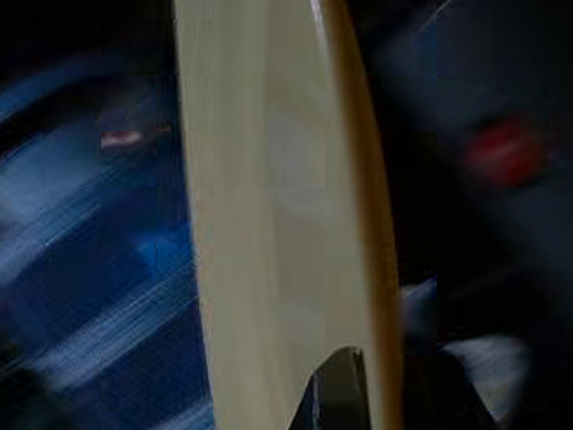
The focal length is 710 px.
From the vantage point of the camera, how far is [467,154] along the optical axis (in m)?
0.365

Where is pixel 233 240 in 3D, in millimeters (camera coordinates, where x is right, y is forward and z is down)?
(-17, 218, 7)

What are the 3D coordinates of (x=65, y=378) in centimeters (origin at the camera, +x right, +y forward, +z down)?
(-17.2, 55.3, 12.6)

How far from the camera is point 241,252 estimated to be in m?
0.213

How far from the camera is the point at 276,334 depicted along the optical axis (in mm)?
195

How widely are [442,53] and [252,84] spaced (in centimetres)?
19.9

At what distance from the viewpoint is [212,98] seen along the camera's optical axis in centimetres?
21.1

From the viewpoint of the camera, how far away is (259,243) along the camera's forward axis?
0.649 ft

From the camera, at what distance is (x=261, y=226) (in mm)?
194

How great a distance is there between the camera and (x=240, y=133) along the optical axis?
195 millimetres

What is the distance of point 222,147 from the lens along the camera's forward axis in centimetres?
21.0

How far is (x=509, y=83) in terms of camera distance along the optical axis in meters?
0.349

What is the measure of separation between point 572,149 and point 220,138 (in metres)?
0.213

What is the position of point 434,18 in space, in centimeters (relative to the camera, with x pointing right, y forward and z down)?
(7.3, 35.4, -9.8)
